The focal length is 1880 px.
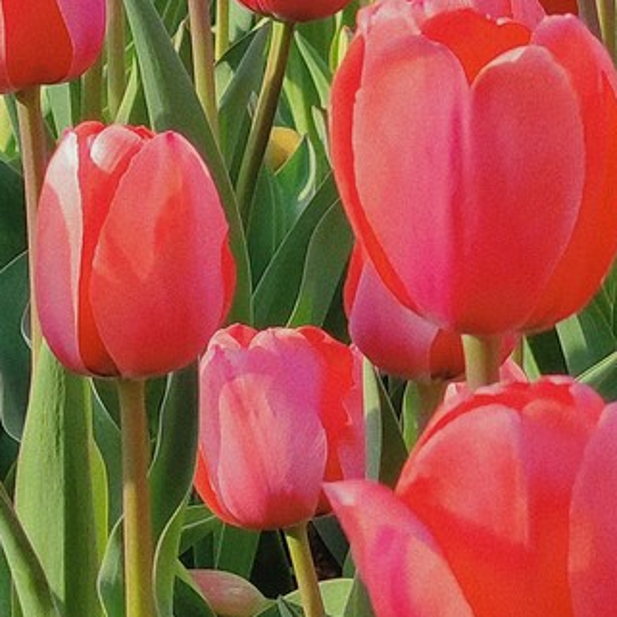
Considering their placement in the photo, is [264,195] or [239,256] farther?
[264,195]

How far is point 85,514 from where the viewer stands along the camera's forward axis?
0.83 metres

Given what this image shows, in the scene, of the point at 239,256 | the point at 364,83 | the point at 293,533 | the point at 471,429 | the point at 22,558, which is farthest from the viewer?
the point at 239,256

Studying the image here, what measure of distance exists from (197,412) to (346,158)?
0.73ft

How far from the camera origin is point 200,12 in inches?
49.3

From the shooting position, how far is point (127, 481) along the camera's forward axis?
2.12 feet

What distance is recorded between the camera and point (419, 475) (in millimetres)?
445

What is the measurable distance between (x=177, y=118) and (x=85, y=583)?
365mm

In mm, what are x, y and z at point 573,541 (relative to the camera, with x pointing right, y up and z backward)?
(62, -54, -446)

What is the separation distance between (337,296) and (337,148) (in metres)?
0.79

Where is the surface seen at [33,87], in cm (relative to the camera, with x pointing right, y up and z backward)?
(-12, 10, -84)

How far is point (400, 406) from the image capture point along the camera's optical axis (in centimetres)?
133

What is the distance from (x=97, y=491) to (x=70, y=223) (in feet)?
1.15

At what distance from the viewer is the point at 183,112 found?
1.12 metres

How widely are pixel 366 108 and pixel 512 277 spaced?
7cm

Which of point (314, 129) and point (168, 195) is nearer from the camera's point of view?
point (168, 195)

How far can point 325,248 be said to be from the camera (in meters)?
1.19

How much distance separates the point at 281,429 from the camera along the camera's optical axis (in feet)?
2.49

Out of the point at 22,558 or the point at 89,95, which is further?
the point at 89,95

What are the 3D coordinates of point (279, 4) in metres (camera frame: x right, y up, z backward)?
(-0.02, 0.20, -1.22)

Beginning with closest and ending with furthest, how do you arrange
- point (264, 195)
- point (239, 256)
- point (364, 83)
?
1. point (364, 83)
2. point (239, 256)
3. point (264, 195)

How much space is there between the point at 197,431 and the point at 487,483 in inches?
14.8

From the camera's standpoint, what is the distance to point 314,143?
1.54 meters
